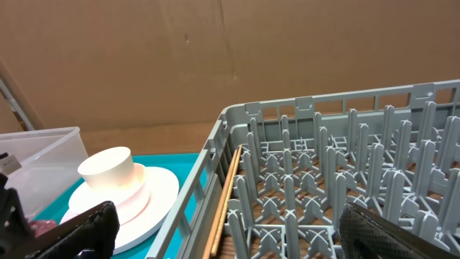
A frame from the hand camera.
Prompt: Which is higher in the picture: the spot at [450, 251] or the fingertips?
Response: The fingertips

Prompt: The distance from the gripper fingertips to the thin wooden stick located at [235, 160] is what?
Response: 331 millimeters

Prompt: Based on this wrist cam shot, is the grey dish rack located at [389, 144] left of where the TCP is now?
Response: No

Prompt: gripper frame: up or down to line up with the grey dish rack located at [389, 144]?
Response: Down

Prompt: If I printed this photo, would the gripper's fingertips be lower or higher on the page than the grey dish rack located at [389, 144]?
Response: Lower

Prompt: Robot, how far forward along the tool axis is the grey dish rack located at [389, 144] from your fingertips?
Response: 269 millimeters

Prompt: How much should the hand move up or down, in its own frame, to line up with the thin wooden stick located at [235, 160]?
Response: Down 158 millimeters

